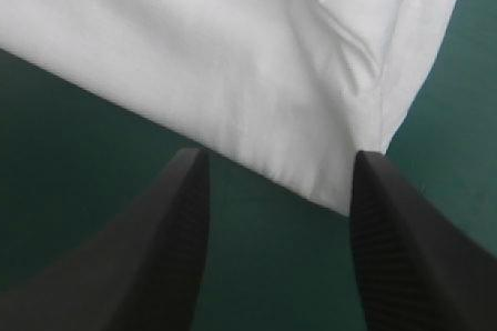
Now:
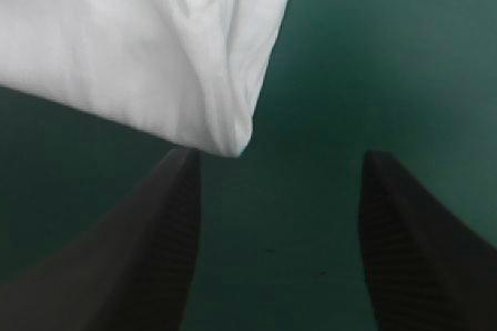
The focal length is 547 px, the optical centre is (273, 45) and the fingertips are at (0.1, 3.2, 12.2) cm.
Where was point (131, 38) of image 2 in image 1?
[284, 100]
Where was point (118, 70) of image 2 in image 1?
[267, 127]
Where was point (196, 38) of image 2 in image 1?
[362, 115]
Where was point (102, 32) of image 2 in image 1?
[262, 92]
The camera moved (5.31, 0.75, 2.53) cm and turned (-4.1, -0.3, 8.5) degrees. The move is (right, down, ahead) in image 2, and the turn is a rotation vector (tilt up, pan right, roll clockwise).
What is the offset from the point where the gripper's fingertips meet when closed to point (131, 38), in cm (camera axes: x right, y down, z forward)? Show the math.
Same point in image 1: (284, 100)
Lens distortion: small
Corrected for the turn = (284, 100) rotated by (4.1, 0.3, -8.5) degrees = (292, 58)
Parallax in x = 292 - 131 = 161 px
Pixels from centre = 292 - 273 = 19 px
Depth = (focal length * move right - pixels from centre * move ahead) / parallax = (547 * 5.31 - 19 * 2.53) / 161 = (2904.57 - 48.07) / 161 = 2856.5 / 161 = 17.7 cm
Right of the camera = (x - centre x) * depth / focal length = (131 - 273) * 17.7 / 547 = -4.6 cm
Down from the camera = (y - centre y) * depth / focal length = (38 - 45) * 17.7 / 547 = -0.2 cm
From the fingertips = (right, down, depth) - fingertips = (-4.6, -0.2, 17.7) - (0.1, 3.2, 12.2) = (-4.7, -3.4, 5.5) cm
Between the fingers? no
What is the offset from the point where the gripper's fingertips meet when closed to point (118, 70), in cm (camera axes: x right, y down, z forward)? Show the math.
Same point in image 1: (267, 127)
Lens distortion: small
Corrected for the turn = (267, 127) rotated by (4.1, 0.3, -8.5) degrees = (279, 87)
Parallax in x = 279 - 118 = 161 px
Pixels from centre = 279 - 273 = 6 px
Depth = (focal length * move right - pixels from centre * move ahead) / parallax = (547 * 5.31 - 6 * 2.53) / 161 = (2904.57 - 15.18) / 161 = 2889.39 / 161 = 17.9 cm
Right of the camera = (x - centre x) * depth / focal length = (118 - 273) * 17.9 / 547 = -5.1 cm
Down from the camera = (y - centre y) * depth / focal length = (70 - 45) * 17.9 / 547 = 0.8 cm
From the fingertips = (right, down, depth) - fingertips = (-5.1, 0.8, 17.9) - (0.1, 3.2, 12.2) = (-5.2, -2.4, 5.7) cm
Between the fingers? no
